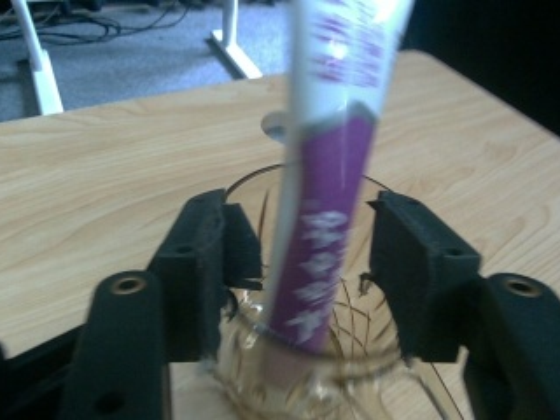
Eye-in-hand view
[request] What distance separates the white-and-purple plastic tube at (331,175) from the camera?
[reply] Roughly 8.5cm from the viewpoint.
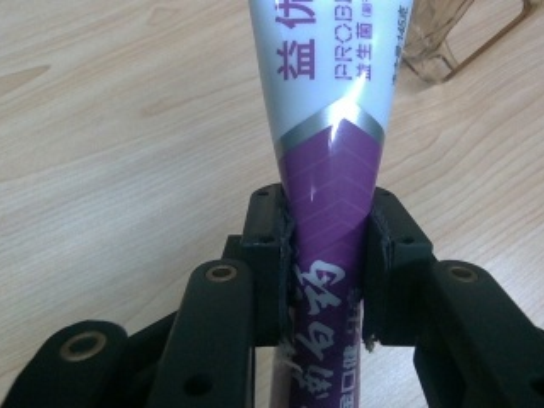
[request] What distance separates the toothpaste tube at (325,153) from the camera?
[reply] Roughly 8.3cm from the viewpoint.
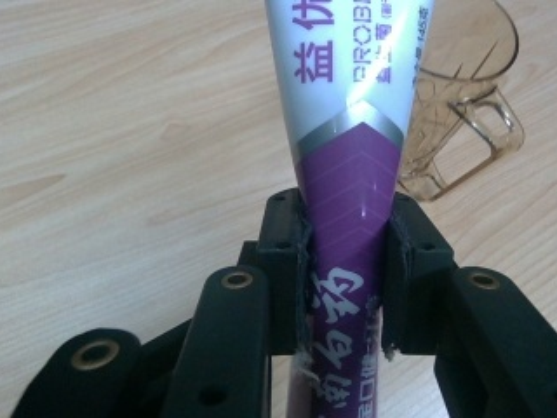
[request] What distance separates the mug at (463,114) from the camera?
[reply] Roughly 17.8cm from the viewpoint.
